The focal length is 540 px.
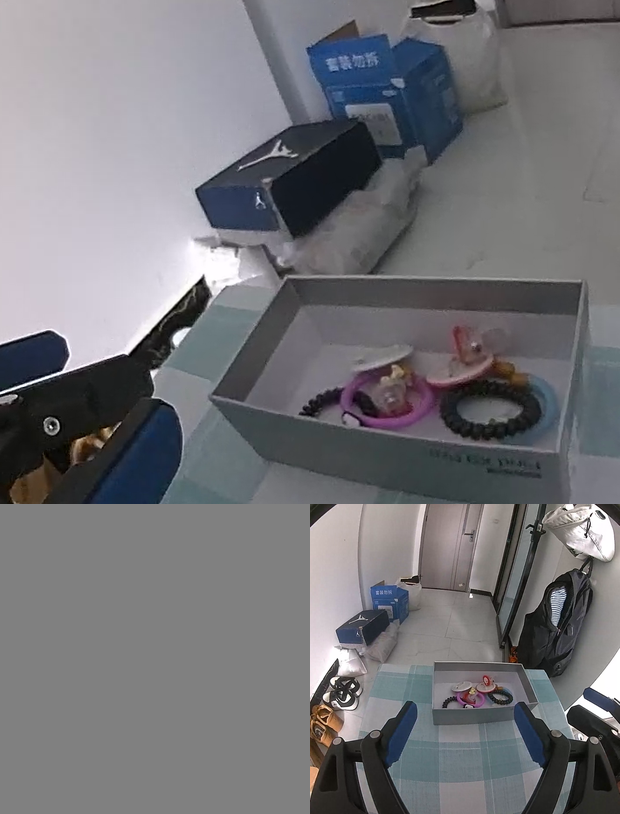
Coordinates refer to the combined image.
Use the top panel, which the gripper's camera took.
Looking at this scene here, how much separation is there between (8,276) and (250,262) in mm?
512

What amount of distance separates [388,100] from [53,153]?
82.5 centimetres

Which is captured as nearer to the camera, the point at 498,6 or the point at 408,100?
the point at 408,100

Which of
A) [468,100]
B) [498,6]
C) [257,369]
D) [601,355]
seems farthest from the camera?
[498,6]

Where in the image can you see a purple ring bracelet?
(420, 411)

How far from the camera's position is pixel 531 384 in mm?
262

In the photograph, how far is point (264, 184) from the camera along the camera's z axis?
3.414 ft

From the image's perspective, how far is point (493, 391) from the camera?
27.1 centimetres

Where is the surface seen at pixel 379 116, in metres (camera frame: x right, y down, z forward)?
(0.177, -0.360, 1.385)

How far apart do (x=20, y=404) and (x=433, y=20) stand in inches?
59.34

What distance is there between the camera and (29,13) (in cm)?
87.0

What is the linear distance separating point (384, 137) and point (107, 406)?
1353 mm

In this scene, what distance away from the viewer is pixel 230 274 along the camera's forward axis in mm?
1140

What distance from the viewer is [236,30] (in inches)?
48.79

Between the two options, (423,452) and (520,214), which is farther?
(520,214)

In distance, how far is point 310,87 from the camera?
57.99 inches

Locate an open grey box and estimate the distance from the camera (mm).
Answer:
(437, 467), 216 mm

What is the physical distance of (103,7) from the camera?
97.9cm

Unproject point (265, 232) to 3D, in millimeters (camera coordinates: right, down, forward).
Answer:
(-91, -39, 1102)
